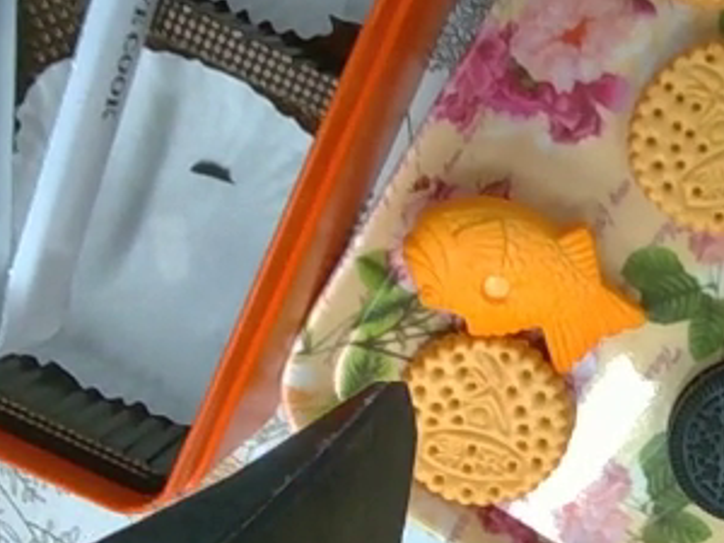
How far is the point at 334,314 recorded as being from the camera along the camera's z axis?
28.6cm

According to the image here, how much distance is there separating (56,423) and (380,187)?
9.5cm

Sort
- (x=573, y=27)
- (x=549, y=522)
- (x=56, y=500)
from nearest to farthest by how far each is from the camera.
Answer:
(x=573, y=27), (x=549, y=522), (x=56, y=500)

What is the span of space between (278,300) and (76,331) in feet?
0.28

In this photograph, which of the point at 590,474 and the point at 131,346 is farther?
the point at 131,346

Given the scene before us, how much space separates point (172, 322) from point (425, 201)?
79 millimetres

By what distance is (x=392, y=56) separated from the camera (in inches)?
9.15

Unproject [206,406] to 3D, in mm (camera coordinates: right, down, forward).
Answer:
(-33, 30, 245)

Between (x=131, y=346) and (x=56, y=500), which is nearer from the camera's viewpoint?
(x=131, y=346)

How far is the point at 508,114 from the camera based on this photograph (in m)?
0.27

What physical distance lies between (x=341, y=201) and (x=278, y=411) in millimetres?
81

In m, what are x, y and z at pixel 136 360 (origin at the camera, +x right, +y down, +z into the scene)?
(-0.060, 0.025, 0.309)

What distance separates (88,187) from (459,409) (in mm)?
116

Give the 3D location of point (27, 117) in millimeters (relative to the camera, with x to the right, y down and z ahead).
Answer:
(-85, -41, 301)

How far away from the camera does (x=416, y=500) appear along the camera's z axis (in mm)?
288

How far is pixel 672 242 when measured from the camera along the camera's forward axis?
264mm

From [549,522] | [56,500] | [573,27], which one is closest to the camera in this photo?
[573,27]

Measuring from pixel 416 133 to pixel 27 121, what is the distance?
0.344ft

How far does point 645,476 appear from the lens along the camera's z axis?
279 mm

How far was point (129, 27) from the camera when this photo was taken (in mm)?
272

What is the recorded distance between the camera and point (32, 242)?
30.2 centimetres

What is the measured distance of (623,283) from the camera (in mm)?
270
